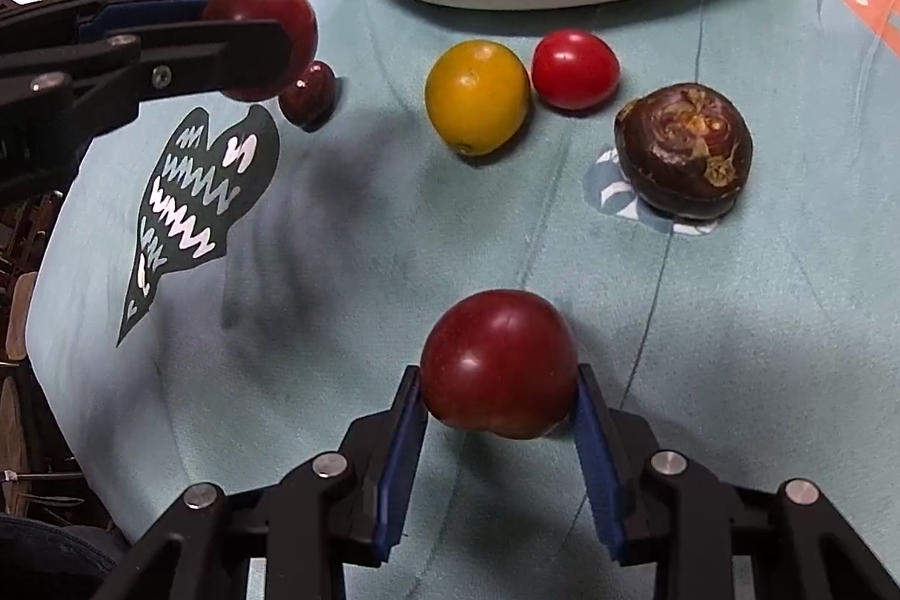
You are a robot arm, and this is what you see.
**Is the red tomato at <500, 355> narrow enough for a 54 mm grip?**
Yes.

**What vertical direction in the picture is the red tomato at <500, 355> from the yellow fruit at <476, 87>, up or down?**
Down.

